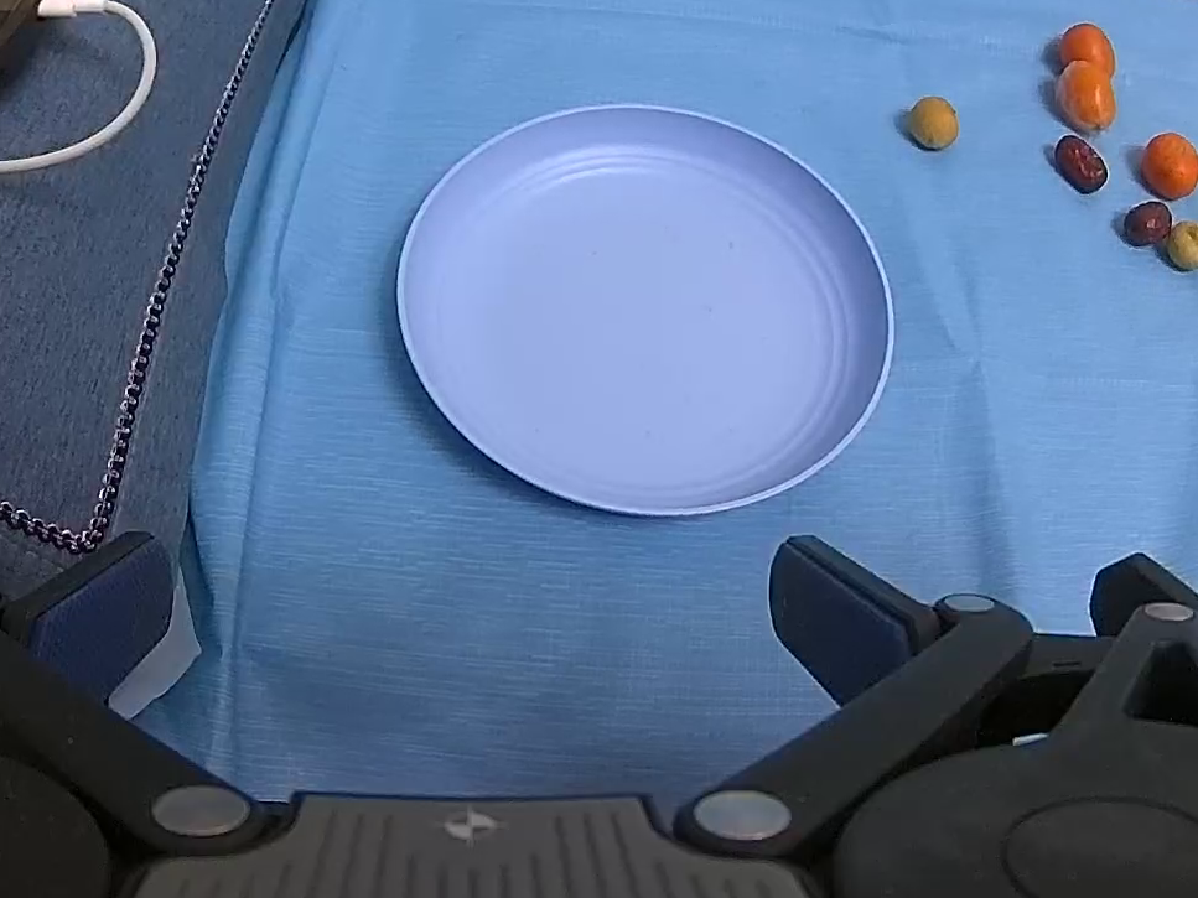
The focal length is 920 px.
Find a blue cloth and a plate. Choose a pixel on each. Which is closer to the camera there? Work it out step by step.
Blue cloth: at (418, 624), depth ≈ 31.0 cm
Plate: at (644, 305), depth ≈ 38.0 cm
Comparison: 31.0 < 38.0
Closer: blue cloth
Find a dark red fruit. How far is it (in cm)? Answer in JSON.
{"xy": [1147, 222], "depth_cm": 38.2}
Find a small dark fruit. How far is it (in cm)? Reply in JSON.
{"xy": [1078, 160], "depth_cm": 40.7}
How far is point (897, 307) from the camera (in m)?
0.37
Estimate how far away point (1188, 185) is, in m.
0.39
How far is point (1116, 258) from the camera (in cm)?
38.6
